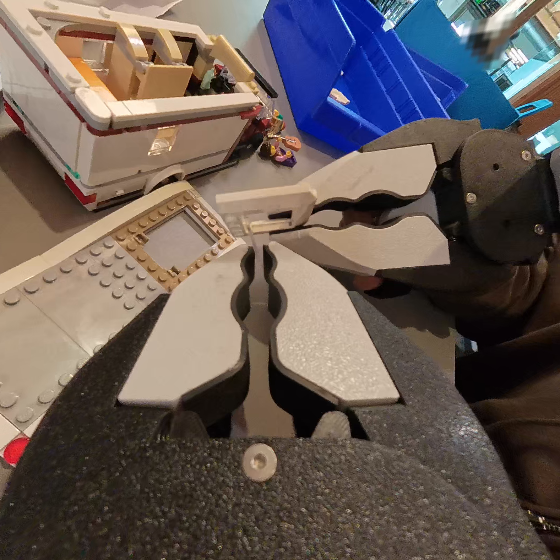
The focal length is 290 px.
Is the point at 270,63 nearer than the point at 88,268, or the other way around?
the point at 88,268

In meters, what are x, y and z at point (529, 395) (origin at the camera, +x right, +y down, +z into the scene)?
(0.220, 0.101, 0.276)

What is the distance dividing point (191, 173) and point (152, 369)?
16.8 cm

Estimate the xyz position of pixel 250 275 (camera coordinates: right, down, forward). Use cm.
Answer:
(-1.3, -0.2, 11.8)

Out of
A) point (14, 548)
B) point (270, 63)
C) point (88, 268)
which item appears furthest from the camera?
point (270, 63)

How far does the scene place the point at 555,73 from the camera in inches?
48.53

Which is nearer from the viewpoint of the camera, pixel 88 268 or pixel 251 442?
pixel 251 442

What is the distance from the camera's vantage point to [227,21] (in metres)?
0.361

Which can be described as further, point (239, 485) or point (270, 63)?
point (270, 63)

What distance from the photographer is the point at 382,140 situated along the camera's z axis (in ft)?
0.487

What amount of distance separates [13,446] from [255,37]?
503mm

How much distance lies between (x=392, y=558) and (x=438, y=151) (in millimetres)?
168

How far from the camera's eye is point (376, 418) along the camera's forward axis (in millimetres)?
63

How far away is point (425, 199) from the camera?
507 mm

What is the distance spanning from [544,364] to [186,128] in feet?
1.204

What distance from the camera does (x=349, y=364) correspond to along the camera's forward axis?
7.4 cm

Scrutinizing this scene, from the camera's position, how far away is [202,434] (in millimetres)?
58

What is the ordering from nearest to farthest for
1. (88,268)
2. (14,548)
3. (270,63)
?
(14,548), (88,268), (270,63)

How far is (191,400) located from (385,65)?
59.9cm

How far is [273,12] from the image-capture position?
1.349ft

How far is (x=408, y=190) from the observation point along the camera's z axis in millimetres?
150

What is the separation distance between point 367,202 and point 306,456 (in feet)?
0.444

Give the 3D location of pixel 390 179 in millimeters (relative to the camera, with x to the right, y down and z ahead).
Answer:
(55, -52, 148)
